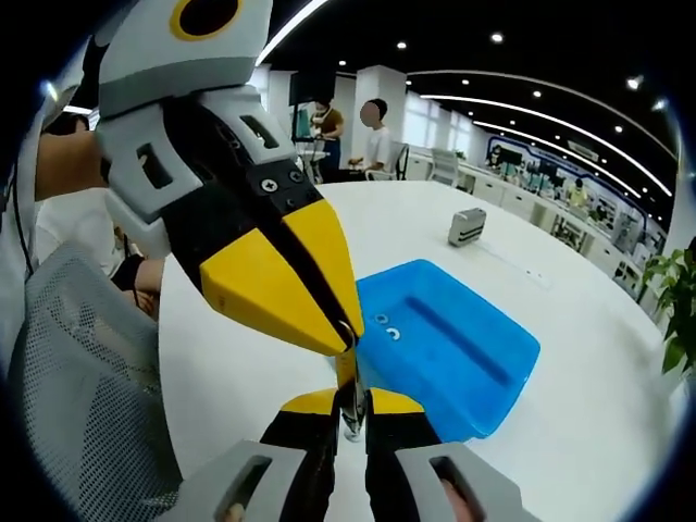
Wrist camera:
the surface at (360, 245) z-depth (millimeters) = 391
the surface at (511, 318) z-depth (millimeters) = 261
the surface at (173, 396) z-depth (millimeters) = 138
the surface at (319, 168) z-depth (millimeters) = 2228
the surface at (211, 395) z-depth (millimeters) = 151
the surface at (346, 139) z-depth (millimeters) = 3739
